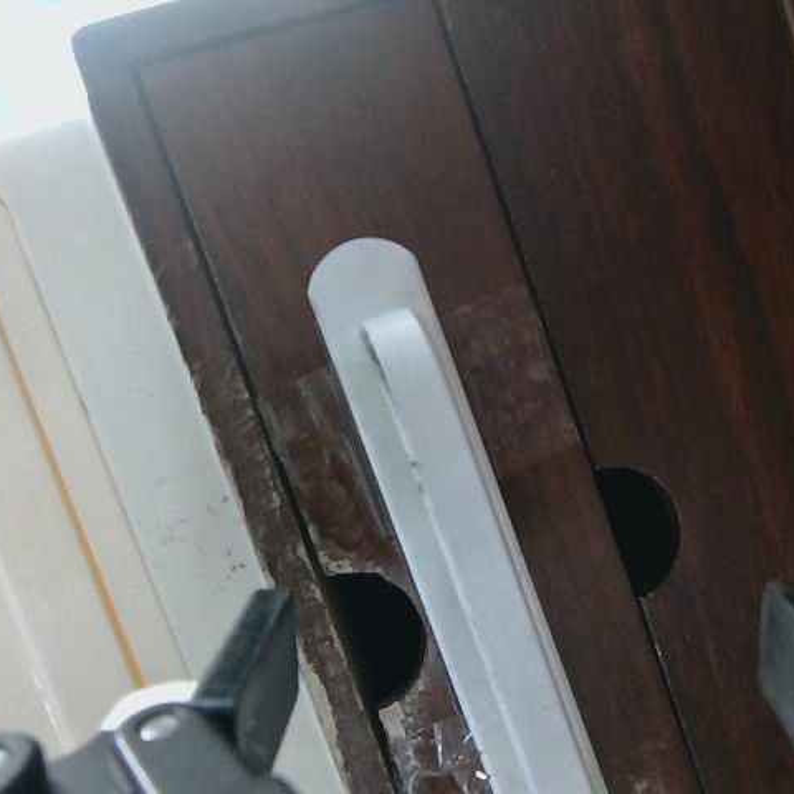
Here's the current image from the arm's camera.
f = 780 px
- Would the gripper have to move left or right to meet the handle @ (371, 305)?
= left
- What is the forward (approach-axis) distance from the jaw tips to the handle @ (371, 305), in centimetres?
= 4.9
